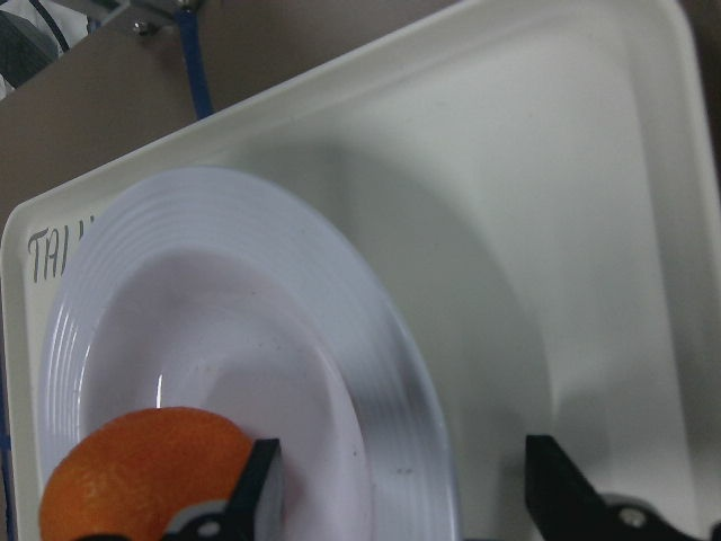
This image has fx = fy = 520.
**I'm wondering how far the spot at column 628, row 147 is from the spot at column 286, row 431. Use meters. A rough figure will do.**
About 0.16 metres.

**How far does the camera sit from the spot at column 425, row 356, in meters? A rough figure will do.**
About 0.18 metres.

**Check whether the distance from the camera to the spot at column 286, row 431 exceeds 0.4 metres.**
No.

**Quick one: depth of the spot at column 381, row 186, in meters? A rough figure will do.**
About 0.19 metres.

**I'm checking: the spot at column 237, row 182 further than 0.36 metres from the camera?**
No.

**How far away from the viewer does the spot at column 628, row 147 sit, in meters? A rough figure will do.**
About 0.15 metres.

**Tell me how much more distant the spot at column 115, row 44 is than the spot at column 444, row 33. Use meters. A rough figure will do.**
About 0.11 metres.

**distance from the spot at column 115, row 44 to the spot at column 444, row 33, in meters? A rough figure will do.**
About 0.20 metres.

